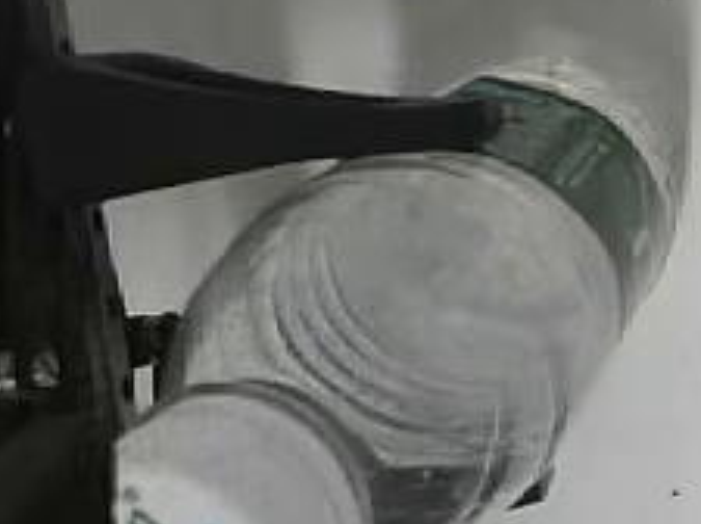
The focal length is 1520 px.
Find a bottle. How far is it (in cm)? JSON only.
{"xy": [387, 350], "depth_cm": 20.2}
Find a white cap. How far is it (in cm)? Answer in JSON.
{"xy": [241, 513], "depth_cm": 16.4}
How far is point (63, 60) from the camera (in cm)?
24.8
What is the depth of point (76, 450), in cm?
10.8
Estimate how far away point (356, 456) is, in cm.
18.8
